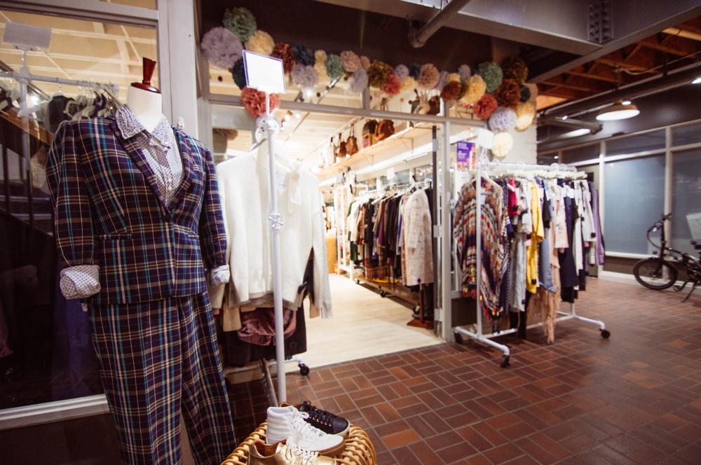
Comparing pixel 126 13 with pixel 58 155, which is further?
pixel 126 13

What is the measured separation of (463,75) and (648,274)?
18.5 feet

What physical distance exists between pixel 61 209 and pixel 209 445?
1142 millimetres

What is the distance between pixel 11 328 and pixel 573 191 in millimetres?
4449

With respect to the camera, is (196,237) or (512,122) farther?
(512,122)

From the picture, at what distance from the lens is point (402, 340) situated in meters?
3.81

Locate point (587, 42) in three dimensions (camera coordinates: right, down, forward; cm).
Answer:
(236, -189, 336)

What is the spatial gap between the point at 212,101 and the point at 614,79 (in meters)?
6.66

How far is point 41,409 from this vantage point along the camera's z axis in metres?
1.57

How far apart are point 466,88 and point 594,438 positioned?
3079mm

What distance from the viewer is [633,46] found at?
4.75 m

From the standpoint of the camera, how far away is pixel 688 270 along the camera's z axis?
551cm

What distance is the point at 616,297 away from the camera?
5531mm

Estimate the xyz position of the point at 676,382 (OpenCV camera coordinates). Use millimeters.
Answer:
(2631, 1215, 2729)

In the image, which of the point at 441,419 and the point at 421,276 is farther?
the point at 421,276

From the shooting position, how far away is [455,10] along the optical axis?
8.50 ft

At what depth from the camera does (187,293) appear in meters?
1.34

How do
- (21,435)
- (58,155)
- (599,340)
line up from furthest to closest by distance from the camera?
1. (599,340)
2. (21,435)
3. (58,155)

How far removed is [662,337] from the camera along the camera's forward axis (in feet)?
12.3

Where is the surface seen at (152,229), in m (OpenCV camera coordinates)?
(-0.75, -0.01, 1.28)

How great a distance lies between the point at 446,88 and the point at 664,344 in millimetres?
3491

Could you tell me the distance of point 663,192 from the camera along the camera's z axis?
250 inches

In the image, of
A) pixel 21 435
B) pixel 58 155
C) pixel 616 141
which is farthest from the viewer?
pixel 616 141
